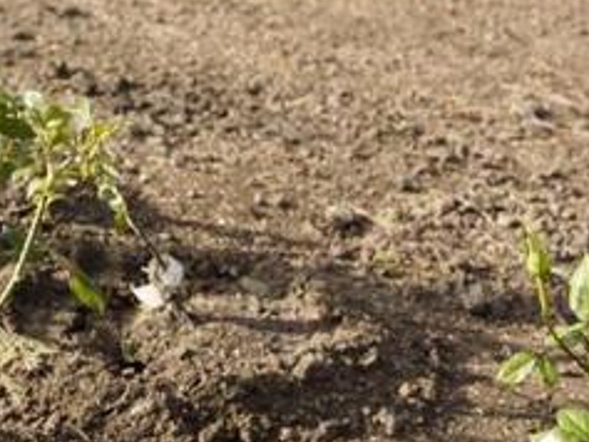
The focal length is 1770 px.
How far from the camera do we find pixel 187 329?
2650 mm

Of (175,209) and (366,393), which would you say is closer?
(366,393)

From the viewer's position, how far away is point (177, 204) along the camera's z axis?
325 cm

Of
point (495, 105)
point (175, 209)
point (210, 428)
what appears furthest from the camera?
point (495, 105)

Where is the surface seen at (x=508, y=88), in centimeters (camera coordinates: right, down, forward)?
(52, -33, 439)

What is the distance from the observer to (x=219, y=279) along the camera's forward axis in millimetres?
2901

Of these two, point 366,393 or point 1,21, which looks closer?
point 366,393

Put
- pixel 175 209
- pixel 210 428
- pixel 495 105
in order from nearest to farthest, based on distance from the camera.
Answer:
pixel 210 428 → pixel 175 209 → pixel 495 105

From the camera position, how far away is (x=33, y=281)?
2.80 meters

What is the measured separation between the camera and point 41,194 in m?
2.02

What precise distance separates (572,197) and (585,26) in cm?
178

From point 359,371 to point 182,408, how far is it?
0.31 metres

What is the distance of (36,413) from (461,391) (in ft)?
2.02

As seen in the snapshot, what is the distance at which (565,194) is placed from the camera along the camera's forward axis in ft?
11.6

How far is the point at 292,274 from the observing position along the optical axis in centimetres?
296

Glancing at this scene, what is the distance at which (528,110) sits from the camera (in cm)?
418

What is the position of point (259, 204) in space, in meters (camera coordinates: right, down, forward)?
(-0.07, -0.03, 3.30)

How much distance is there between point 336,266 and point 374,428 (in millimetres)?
607

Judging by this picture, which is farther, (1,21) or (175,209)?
(1,21)

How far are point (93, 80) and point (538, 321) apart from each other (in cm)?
157

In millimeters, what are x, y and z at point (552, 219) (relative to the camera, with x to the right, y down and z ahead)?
(478, -4, 3375)

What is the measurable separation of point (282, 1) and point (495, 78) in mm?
998

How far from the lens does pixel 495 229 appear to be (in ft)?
10.8
